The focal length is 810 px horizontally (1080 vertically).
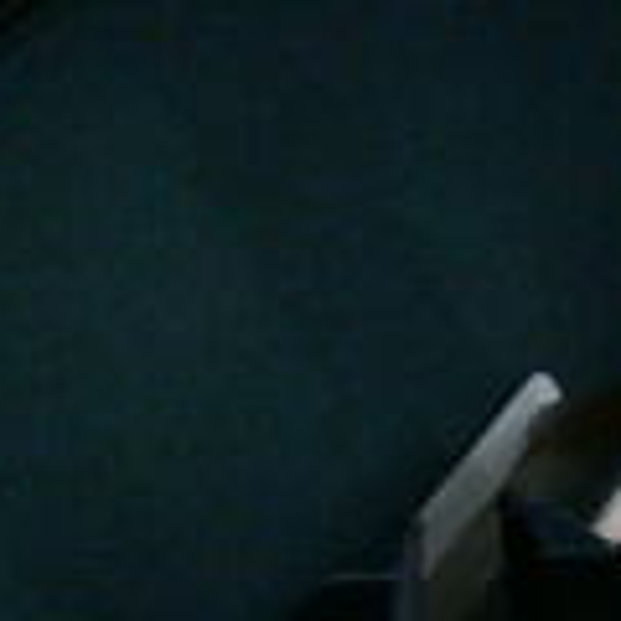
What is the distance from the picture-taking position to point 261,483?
206mm

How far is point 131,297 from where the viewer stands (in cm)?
20.3

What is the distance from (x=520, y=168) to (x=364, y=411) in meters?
0.080

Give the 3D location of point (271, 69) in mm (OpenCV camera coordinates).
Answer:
(-9, -48, 228)

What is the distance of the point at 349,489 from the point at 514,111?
10.6 cm

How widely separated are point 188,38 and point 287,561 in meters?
0.103

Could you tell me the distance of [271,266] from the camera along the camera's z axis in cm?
21.7

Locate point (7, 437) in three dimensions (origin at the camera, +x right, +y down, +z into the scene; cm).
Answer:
(-6.6, 2.2, 19.1)

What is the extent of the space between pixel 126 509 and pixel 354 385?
6.2cm

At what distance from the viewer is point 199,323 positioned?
0.208 m

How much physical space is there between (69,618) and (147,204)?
0.247 feet

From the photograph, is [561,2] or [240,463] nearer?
[240,463]

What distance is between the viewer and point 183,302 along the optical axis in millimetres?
207

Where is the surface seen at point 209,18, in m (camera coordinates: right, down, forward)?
(-0.025, -0.056, 0.224)

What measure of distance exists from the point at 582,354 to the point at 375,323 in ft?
0.232

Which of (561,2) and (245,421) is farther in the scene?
(561,2)

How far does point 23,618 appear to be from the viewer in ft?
0.600

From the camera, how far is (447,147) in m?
0.241

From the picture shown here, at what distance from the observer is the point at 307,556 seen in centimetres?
20.6

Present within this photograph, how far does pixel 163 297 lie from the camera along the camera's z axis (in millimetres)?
206
